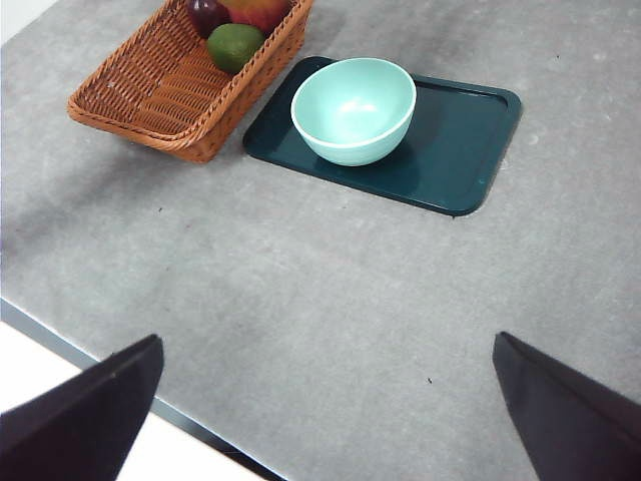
> Kindly provide the distance between the spot at 438,156 and the bowl @ 352,109. Roughly is fine.
Close to 10 cm.
> In three-dimensional space, how far apart are the spot at 427,441 and the spot at 615,283? Roughly is fine.
About 19 cm, straight-line.
> how far away is the spot at 615,283 from the camera in this shot
Roughly is fine.
About 35 cm.
> How far does the spot at 438,156 lie from the point of view of this shot? Roughly is fine.
45 cm, roughly.
> what is distance between the spot at 11,194 and the spot at 574,465
Roughly is fine.
It's about 62 cm.
> Compute the depth of the spot at 11,194 in camera coordinates. Roughly is fine.
Looks like 53 cm.
> How much is the distance from the spot at 93,115 to the spot at 79,274? Roughly is fine.
Looks like 17 cm.
